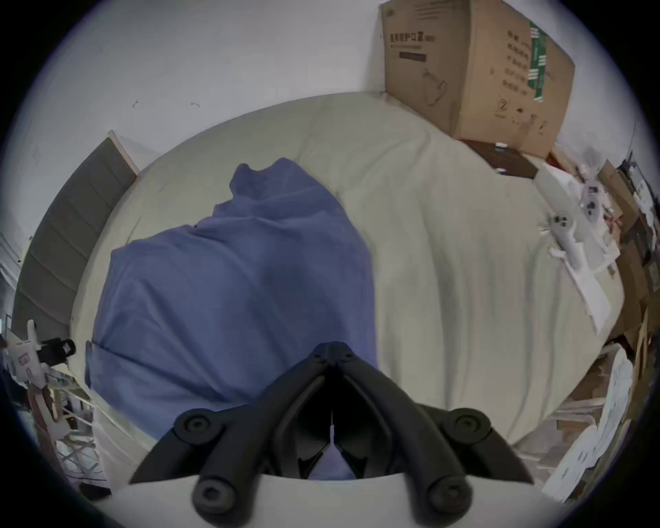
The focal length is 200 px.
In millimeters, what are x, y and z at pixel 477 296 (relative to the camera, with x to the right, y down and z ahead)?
(174, 38, 185)

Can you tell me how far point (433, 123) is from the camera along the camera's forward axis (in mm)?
430

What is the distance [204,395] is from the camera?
15.2 centimetres

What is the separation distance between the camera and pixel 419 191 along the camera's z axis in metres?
0.28

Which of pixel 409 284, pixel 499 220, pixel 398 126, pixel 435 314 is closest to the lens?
pixel 435 314

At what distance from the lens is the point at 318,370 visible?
0.254ft

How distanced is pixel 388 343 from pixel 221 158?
58.0cm

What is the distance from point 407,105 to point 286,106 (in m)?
0.48

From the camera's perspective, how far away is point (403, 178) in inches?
11.59

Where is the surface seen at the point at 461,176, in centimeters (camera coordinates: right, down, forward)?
(24.9, -16.7, 29.2)

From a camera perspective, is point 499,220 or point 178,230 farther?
point 178,230

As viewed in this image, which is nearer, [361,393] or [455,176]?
[361,393]

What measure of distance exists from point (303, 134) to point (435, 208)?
0.38 m

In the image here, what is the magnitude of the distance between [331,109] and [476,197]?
0.54 metres

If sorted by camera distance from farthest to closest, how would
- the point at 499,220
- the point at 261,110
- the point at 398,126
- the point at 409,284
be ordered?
the point at 261,110 → the point at 398,126 → the point at 499,220 → the point at 409,284

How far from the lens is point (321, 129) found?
429mm

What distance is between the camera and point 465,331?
0.17m

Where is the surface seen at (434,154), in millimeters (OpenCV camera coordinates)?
(220, -231, 332)

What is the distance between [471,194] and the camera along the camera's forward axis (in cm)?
26.6

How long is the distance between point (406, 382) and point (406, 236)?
17.1cm

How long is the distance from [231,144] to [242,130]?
11.8cm

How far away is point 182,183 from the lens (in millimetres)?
419

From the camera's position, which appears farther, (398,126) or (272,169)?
(398,126)
